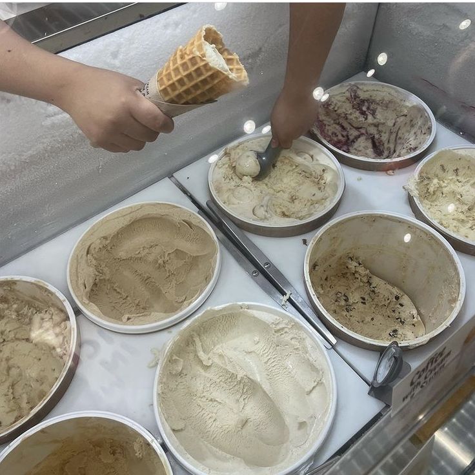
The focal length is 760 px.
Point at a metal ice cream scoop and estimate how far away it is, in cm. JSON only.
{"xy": [267, 160], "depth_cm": 120.0}
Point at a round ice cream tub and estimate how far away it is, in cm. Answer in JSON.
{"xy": [395, 266], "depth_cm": 118.9}
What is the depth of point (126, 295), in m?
1.072
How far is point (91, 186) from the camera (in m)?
1.112
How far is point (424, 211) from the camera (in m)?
1.144
